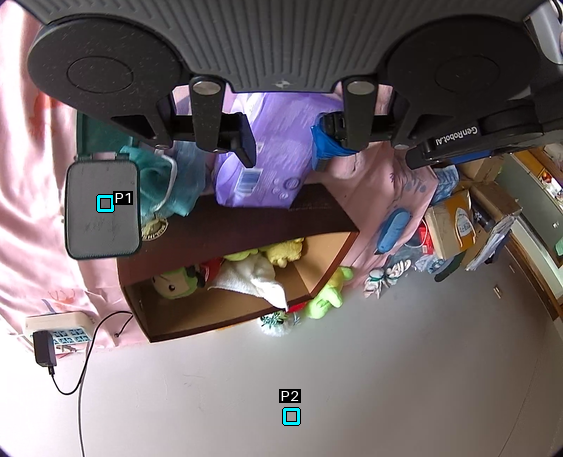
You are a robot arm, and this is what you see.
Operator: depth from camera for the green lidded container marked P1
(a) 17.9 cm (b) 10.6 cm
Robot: (a) 17.9 cm
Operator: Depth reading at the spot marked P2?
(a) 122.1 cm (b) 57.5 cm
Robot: (b) 57.5 cm
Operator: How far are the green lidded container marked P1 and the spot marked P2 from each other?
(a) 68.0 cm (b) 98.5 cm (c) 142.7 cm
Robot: (a) 68.0 cm
